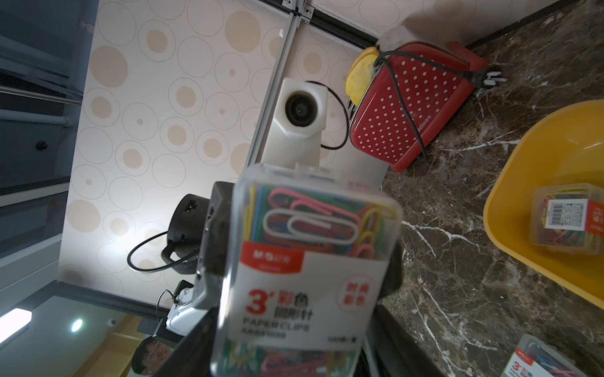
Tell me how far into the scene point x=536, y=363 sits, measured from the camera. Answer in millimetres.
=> Roughly 238 mm.
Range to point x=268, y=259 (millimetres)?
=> Somewhere near 65 mm.
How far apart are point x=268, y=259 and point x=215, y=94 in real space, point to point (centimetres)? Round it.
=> Close to 73 cm.
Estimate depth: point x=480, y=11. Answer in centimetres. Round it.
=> 46 cm.
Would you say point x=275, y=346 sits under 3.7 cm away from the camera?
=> no
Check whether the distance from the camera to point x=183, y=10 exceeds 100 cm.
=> no
